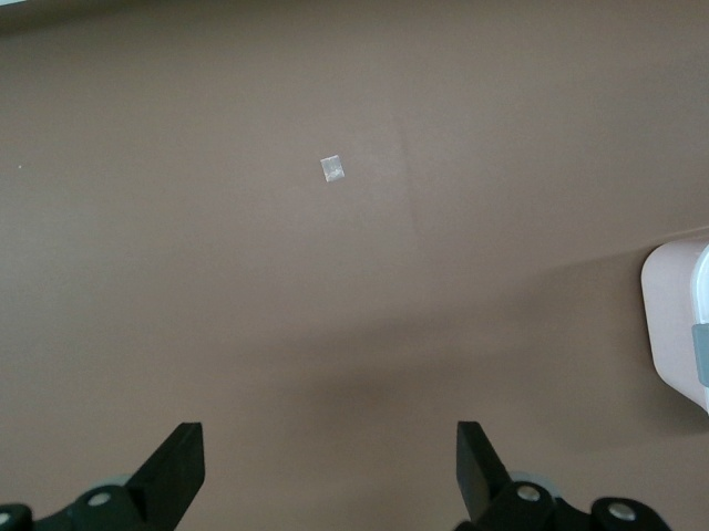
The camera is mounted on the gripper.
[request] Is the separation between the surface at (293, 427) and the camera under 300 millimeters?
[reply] No
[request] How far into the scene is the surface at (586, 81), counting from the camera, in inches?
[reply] 21.1 inches
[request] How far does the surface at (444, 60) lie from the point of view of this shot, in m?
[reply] 0.537 meters
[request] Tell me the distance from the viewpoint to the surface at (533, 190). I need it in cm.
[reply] 55.4 centimeters
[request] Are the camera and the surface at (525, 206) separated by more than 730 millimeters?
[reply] No
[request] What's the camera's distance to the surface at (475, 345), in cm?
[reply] 57.9 centimeters
